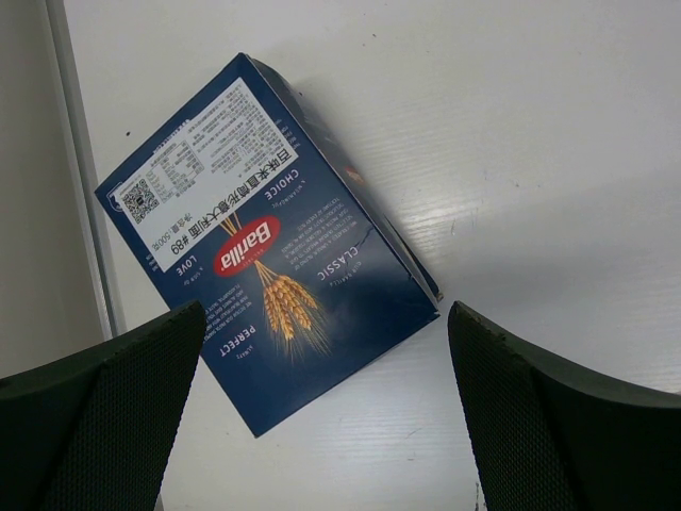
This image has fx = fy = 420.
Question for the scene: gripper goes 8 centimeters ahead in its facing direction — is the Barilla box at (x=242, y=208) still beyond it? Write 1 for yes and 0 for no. 1
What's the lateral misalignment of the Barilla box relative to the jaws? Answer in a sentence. The TCP must translate sideways to align with the Barilla box, by 5.3 centimeters to the left.
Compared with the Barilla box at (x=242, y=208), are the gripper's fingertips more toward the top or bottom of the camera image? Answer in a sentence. The gripper's fingertips are nearer the bottom of the camera image than the Barilla box at (x=242, y=208).
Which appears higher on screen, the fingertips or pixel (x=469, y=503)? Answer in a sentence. In the photo, the fingertips appear higher than pixel (x=469, y=503).
